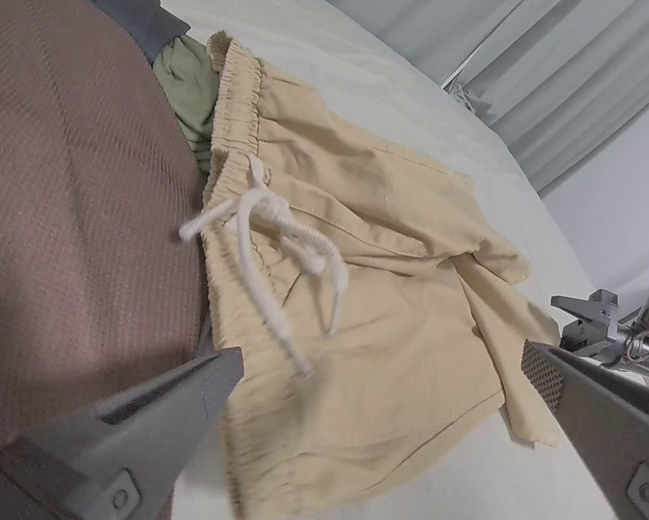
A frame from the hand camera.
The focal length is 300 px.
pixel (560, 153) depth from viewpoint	147.8 cm.
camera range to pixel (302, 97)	18.5 cm.
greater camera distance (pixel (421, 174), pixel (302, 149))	Pixel (421, 174).
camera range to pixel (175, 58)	17.9 cm.
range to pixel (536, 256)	55.0 cm.
